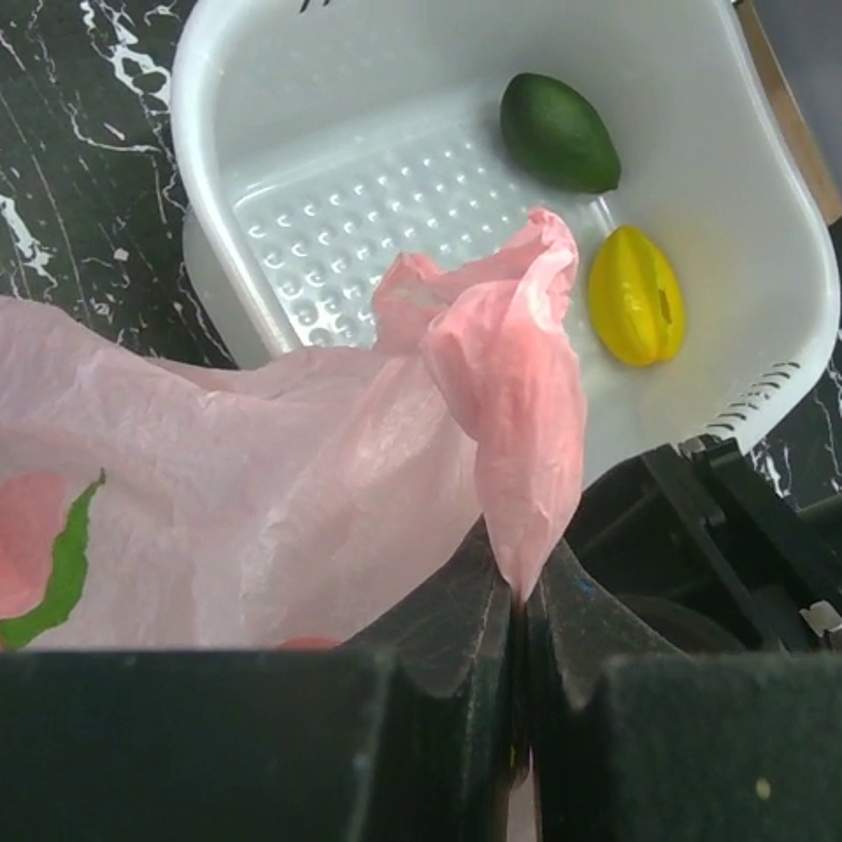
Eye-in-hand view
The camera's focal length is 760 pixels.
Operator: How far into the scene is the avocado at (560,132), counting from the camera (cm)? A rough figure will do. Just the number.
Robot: 49
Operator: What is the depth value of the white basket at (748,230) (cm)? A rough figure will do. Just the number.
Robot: 49
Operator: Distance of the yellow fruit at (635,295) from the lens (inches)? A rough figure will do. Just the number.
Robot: 20
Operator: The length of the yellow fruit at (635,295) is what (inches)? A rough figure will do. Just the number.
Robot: 4
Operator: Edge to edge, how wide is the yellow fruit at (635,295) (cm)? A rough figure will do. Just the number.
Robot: 7
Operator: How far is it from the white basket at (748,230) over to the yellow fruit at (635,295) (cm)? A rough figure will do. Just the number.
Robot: 8
